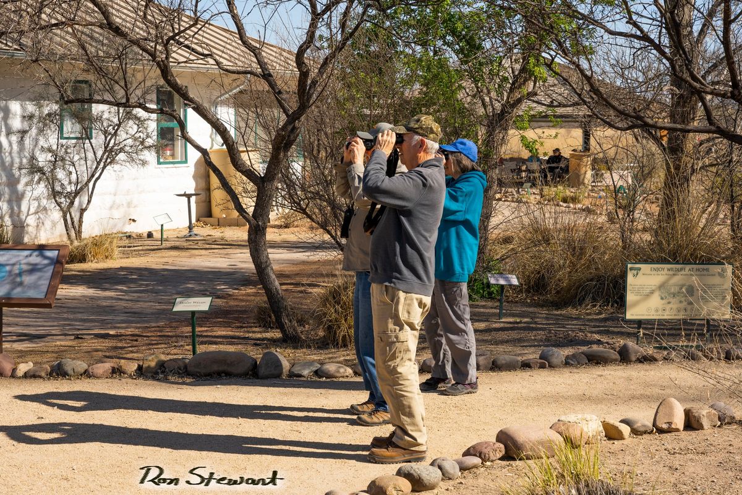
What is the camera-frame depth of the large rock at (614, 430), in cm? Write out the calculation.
Edge pixels: (602, 427), (630, 431)
Physical span across the line of sight ~ 17.0 cm
Apparent span = sqrt((630 - 602)**2 + (431 - 427)**2) = 28 px
Focal length ~ 860 px
Depth = focal length * physical span / apparent span = 860 * 17.0 / 28 = 522.1 cm
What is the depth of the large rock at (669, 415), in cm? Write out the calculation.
Edge pixels: (668, 397), (668, 432)
Physical span across the line of sight ~ 21.2 cm
Apparent span = 432 - 397 = 35 px
Depth = focal length * physical span / apparent span = 860 * 21.2 / 35 = 520.9 cm
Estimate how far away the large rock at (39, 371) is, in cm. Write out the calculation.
Edge pixels: (24, 374), (50, 371)
Physical span across the line of sight ~ 20.8 cm
Apparent span = sqrt((50 - 24)**2 + (374 - 371)**2) = 26 px
Depth = focal length * physical span / apparent span = 860 * 20.8 / 26 = 688.0 cm
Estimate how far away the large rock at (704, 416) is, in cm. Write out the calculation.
Edge pixels: (685, 419), (719, 419)
Physical span across the line of sight ~ 20.7 cm
Apparent span = 719 - 685 = 34 px
Depth = focal length * physical span / apparent span = 860 * 20.7 / 34 = 523.6 cm
